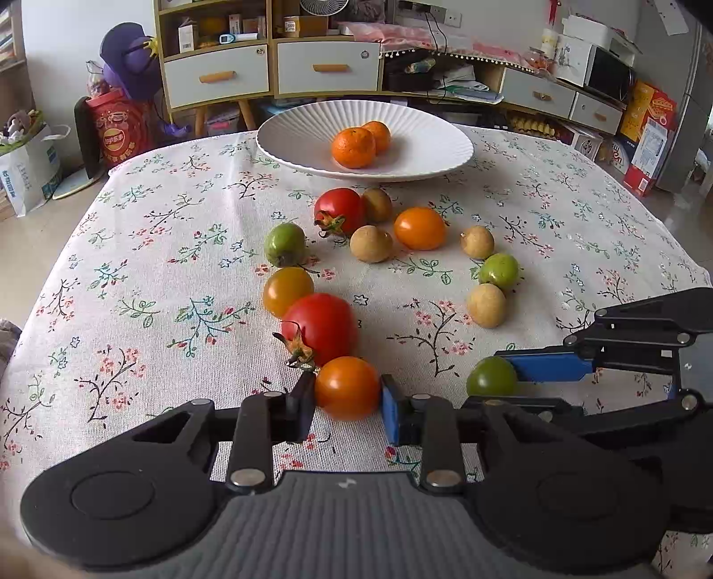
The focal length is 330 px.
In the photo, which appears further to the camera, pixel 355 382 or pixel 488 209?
pixel 488 209

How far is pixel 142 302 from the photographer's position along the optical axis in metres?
0.20

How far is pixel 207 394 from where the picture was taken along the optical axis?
6.28 inches

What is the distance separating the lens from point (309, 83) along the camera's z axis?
0.97 metres

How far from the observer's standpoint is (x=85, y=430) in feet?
0.44

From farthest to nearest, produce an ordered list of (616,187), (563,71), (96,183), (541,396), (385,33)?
(563,71) > (96,183) > (385,33) > (616,187) > (541,396)

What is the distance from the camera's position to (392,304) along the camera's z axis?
0.671 ft

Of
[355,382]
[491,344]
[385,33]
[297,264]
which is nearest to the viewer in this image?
[355,382]

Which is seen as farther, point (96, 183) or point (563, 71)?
point (563, 71)

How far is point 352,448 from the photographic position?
146 mm

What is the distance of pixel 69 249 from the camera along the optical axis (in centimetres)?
23.5

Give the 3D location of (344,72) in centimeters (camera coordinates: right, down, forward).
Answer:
(-0.9, -81.8, 96.3)

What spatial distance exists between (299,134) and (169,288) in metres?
0.21

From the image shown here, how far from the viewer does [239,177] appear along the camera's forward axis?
29.2 centimetres

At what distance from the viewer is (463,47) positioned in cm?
93.9

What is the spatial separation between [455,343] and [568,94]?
5.573 ft

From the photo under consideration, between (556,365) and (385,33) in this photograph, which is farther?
(385,33)

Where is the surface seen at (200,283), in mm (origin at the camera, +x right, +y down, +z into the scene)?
(-100, -15, 211)

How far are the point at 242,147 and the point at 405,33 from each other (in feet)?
3.42

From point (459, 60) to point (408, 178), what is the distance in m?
1.26

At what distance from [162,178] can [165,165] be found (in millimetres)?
39

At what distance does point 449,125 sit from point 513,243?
0.533 feet

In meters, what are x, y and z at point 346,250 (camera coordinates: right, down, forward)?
(0.000, -0.039, 0.236)
